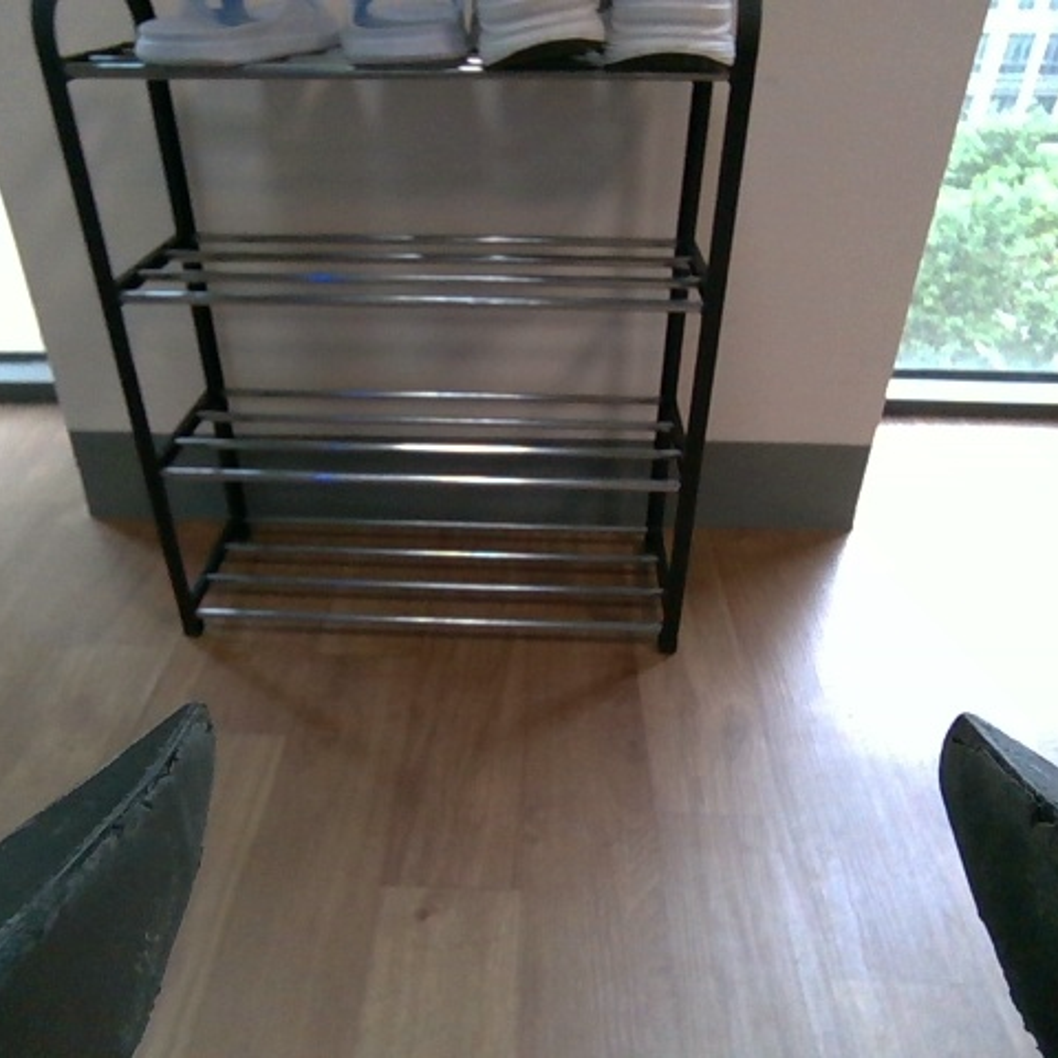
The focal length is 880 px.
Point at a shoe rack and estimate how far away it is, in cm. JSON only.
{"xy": [558, 574], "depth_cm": 101.0}
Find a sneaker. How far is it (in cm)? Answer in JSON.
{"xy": [230, 34], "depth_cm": 60.9}
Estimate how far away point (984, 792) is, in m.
0.090
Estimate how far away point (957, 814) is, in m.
0.095
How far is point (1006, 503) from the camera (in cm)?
114.0
